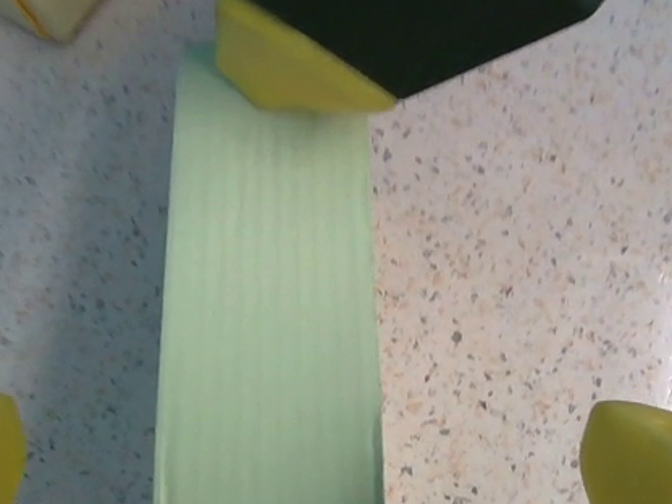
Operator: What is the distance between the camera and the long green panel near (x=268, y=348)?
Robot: 11.4 cm
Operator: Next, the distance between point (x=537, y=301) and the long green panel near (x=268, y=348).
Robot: 13.5 cm
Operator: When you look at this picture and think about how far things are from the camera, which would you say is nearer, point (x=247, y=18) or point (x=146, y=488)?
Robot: Point (x=247, y=18)
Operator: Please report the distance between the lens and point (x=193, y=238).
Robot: 12.0 cm
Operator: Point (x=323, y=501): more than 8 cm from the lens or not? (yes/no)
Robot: Yes
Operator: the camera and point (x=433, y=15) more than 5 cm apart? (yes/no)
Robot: Yes
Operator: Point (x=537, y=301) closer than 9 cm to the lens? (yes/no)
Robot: No
